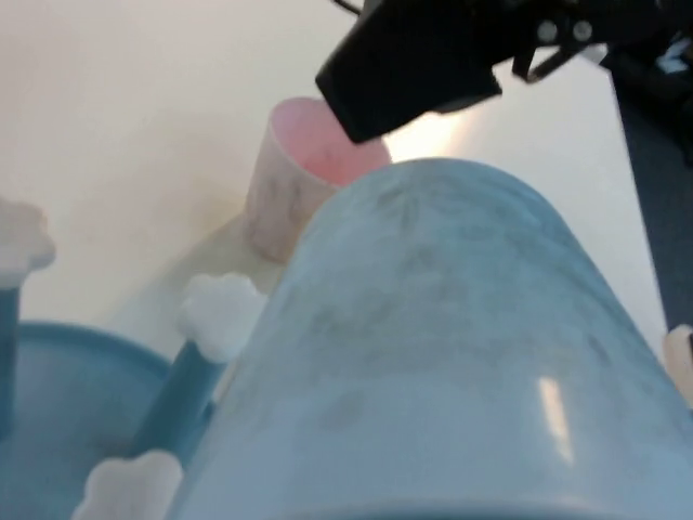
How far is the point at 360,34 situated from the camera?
0.204 m

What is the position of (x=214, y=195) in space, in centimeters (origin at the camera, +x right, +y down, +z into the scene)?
(-10.1, -5.8, 51.9)

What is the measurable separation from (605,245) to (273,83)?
390mm

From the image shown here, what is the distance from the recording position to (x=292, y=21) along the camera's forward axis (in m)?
0.771

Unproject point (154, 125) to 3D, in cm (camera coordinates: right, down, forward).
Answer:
(-15.6, -11.9, 54.5)

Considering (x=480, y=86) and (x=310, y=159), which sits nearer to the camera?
(x=480, y=86)

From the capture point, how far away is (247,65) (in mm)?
664

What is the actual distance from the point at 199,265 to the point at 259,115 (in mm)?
213

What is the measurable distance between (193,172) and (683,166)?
9.063 feet

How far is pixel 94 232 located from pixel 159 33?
0.909 feet

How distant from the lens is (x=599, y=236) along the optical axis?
0.711 meters

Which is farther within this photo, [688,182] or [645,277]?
[688,182]

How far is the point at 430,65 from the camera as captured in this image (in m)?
0.221

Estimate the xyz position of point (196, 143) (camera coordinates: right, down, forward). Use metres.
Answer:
(-0.123, -0.105, 0.551)

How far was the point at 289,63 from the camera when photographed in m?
0.703

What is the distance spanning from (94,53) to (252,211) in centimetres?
25.5

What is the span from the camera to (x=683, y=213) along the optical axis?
2.426 metres

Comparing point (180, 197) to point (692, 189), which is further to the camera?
point (692, 189)

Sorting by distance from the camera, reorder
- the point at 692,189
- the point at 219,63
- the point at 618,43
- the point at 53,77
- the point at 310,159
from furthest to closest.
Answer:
the point at 692,189
the point at 219,63
the point at 53,77
the point at 310,159
the point at 618,43

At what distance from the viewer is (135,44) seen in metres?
0.608

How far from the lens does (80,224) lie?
447 mm

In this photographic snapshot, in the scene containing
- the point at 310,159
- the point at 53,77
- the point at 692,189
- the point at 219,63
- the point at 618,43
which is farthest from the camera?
the point at 692,189

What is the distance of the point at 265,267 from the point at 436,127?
33.4 centimetres
